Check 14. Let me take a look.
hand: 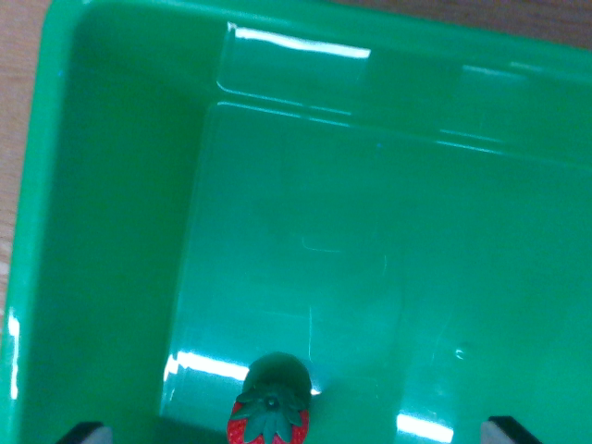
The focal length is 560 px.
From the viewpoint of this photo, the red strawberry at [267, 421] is 260 millimetres away.
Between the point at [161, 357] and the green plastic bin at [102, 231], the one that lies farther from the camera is the point at [161, 357].
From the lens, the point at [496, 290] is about 271 millimetres away.
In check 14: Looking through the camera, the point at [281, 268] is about 277 millimetres away.
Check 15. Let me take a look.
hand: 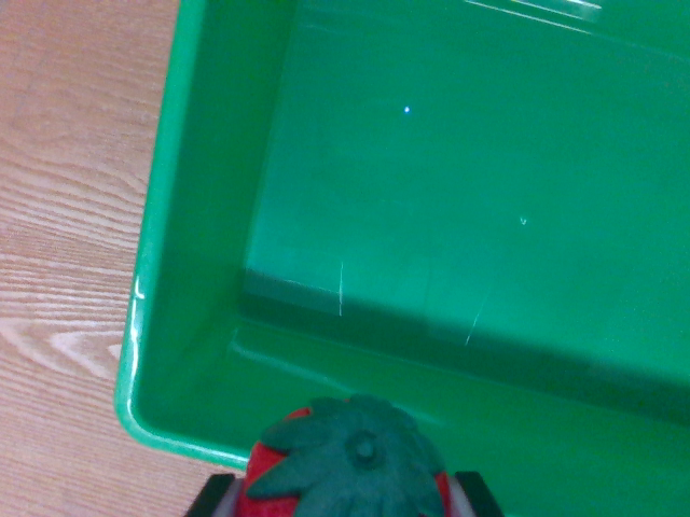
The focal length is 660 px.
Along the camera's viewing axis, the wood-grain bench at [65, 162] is 283 millimetres out.
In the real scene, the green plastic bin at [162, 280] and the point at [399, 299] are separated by 120 millimetres, point to point.
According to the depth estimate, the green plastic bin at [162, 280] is 208 millimetres from the camera.
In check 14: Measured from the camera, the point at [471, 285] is 271 millimetres away.
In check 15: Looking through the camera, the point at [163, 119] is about 190 millimetres away.
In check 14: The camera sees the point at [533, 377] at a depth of 280 millimetres.
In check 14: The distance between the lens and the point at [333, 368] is 285 millimetres.
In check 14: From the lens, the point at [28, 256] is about 184 millimetres away.
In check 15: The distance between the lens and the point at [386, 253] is 290 millimetres.
